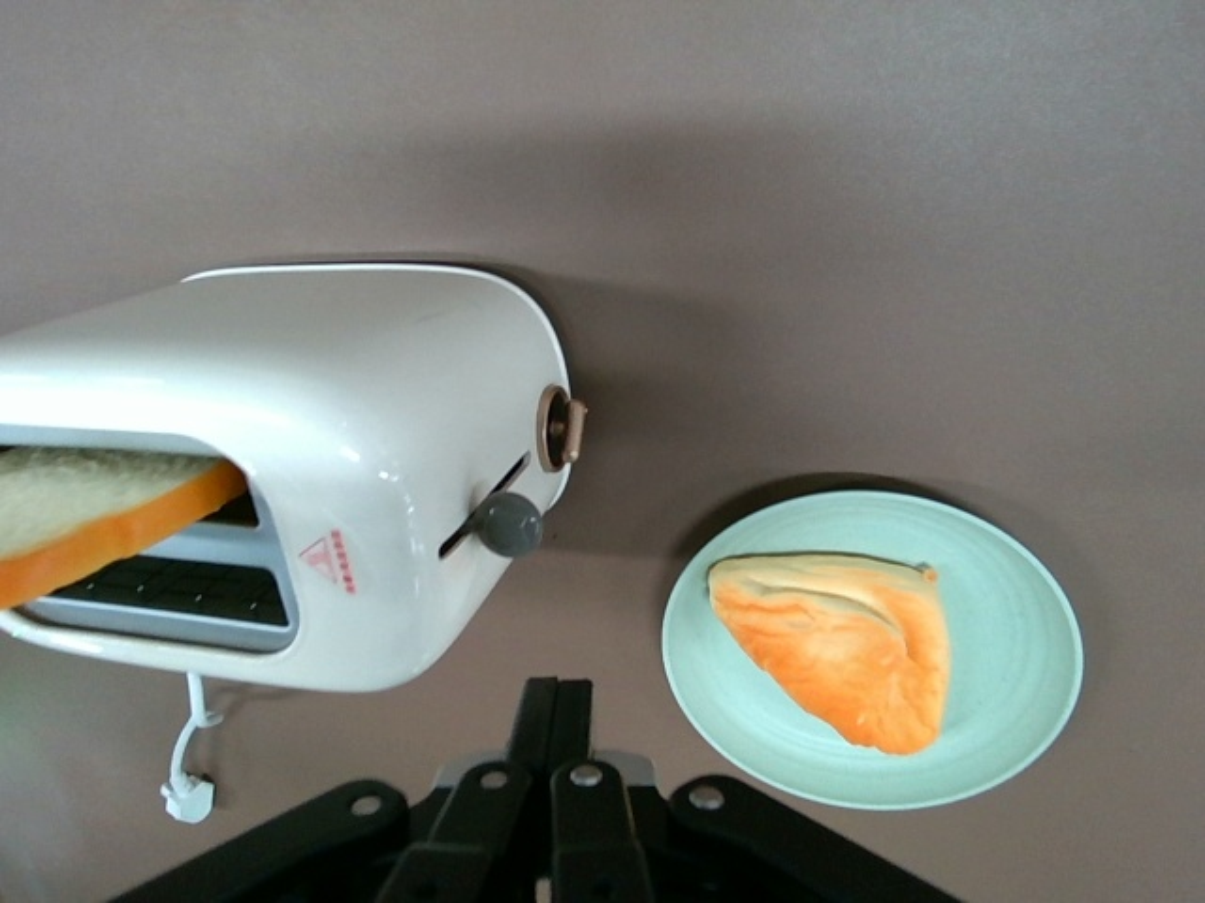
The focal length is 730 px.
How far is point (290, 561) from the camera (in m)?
0.237
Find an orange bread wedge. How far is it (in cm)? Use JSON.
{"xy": [848, 629], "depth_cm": 33.3}
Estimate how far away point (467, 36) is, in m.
0.308
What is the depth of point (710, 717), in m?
0.407
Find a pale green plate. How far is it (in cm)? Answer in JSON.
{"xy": [1013, 634], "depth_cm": 35.3}
